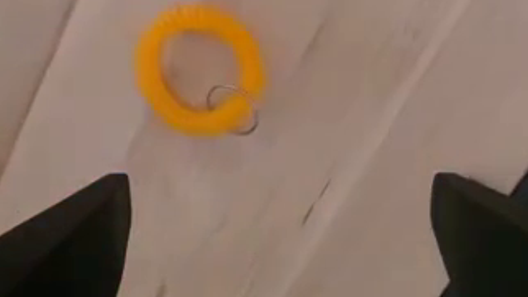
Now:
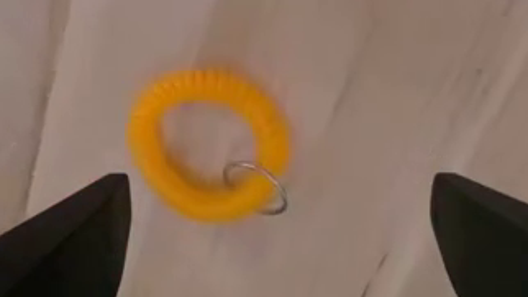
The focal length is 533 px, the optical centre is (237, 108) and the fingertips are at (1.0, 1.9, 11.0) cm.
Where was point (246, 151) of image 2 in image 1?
[229, 78]
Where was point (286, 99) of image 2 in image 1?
[267, 39]
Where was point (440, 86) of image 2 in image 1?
[386, 40]
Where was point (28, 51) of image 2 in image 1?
out of view
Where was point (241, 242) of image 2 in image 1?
[213, 156]
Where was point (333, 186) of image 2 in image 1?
[296, 115]
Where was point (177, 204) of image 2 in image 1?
[165, 115]
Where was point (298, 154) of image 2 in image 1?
[272, 86]
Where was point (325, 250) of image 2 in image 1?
[281, 171]
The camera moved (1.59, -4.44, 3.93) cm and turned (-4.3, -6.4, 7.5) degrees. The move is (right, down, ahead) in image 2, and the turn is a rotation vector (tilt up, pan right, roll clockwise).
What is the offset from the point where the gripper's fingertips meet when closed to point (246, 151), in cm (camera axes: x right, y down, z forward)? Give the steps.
Match in image 1: (229, 78)
Lens distortion: small
Without the rotation = (229, 78) rotated by (4.3, 6.4, -7.5) degrees = (282, 35)
Shift in y = 35 - 151 = -116 px
Pixels from centre = 35 - 108 = -73 px
Depth = (focal length * move down - pixels from centre * move ahead) / shift = (533 * (-4.44) - (-73) * 3.93) / (-116) = (-2366.52 - (-286.89)) / (-116) = -2079.63 / (-116) = 17.9 cm
Right of the camera = (x - centre x) * depth / focal length = (246 - 237) * 17.9 / 533 = 0.3 cm
Down from the camera = (y - centre y) * depth / focal length = (151 - 108) * 17.9 / 533 = 1.4 cm
Offset = (right, down, depth) - fingertips = (0.3, 1.4, 17.9) - (1.0, 1.9, 11.0) = (-0.7, -0.5, 6.9) cm
Between the fingers? no
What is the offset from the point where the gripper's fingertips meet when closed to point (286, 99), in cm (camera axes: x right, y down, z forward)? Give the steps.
Match in image 1: (267, 39)
Lens distortion: small
Without the rotation = (267, 39) rotated by (4.3, 6.4, -7.5) degrees = (316, -11)
Shift in y = -11 - 99 = -110 px
Pixels from centre = -11 - 108 = -119 px
Depth = (focal length * move down - pixels from centre * move ahead) / shift = (533 * (-4.44) - (-119) * 3.93) / (-110) = (-2366.52 - (-467.67)) / (-110) = -1898.85 / (-110) = 17.3 cm
Right of the camera = (x - centre x) * depth / focal length = (286 - 237) * 17.3 / 533 = 1.6 cm
Down from the camera = (y - centre y) * depth / focal length = (99 - 108) * 17.3 / 533 = -0.3 cm
Offset = (right, down, depth) - fingertips = (1.6, -0.3, 17.3) - (1.0, 1.9, 11.0) = (0.6, -2.2, 6.3) cm
Between the fingers? no
